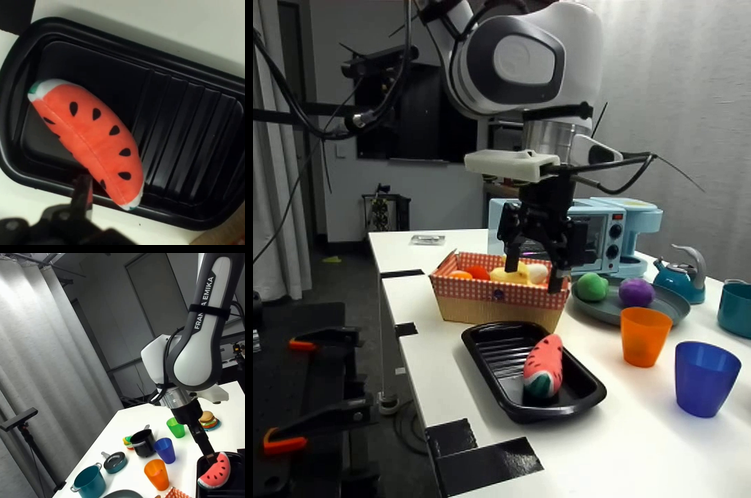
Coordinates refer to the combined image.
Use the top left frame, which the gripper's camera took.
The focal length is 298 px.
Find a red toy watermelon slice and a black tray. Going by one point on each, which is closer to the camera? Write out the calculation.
Red toy watermelon slice: at (96, 138), depth ≈ 25.5 cm
Black tray: at (96, 60), depth ≈ 28.1 cm
Comparison: 25.5 < 28.1
Answer: red toy watermelon slice
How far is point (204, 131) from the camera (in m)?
0.303
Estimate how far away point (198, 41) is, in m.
0.284
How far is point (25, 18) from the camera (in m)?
0.275
